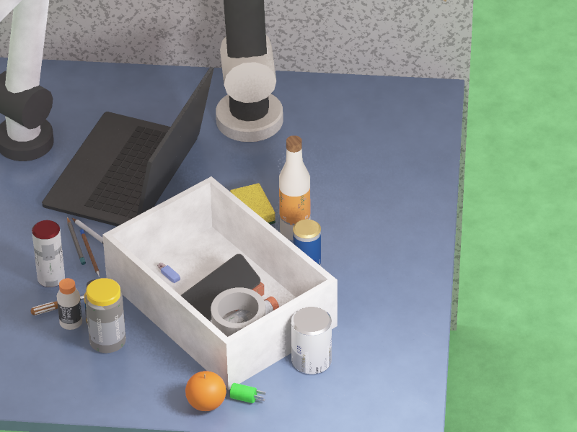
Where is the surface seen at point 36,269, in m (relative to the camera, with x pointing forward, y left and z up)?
(4.485, 0.483, -0.103)

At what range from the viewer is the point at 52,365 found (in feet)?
14.240

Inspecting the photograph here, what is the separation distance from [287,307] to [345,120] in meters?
0.697

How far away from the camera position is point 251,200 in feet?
15.195

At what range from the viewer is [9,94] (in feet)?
15.400

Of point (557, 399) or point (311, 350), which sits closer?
point (311, 350)

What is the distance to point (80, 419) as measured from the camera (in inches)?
166.86

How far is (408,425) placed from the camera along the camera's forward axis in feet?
13.834

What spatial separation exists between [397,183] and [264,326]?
1.928ft

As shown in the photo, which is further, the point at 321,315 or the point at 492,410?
the point at 492,410

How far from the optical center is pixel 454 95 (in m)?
4.913

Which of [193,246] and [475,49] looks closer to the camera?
[193,246]

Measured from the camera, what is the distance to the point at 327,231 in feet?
15.105

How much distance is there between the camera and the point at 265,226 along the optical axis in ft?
14.564

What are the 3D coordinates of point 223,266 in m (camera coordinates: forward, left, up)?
(4.427, 0.123, -0.096)

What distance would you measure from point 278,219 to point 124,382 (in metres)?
0.526

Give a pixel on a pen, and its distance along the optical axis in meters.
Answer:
(89, 252), 4.557 meters

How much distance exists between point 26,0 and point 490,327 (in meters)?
1.483
